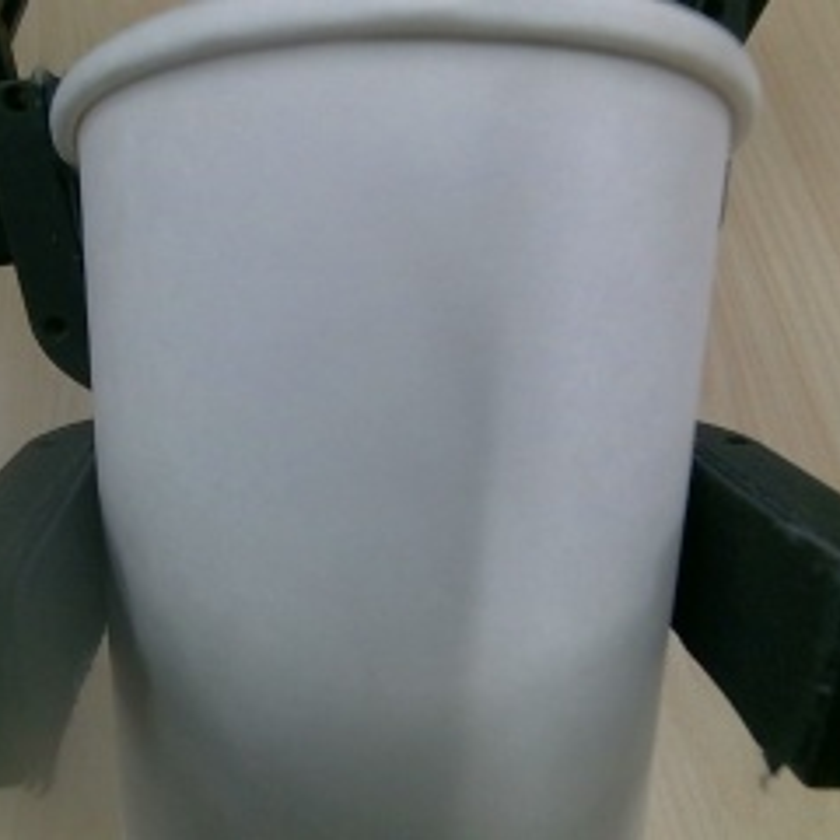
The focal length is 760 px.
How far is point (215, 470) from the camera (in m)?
0.067
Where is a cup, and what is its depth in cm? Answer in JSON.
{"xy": [407, 180], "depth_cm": 5.9}
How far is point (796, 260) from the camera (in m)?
0.259
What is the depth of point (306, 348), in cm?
6.3
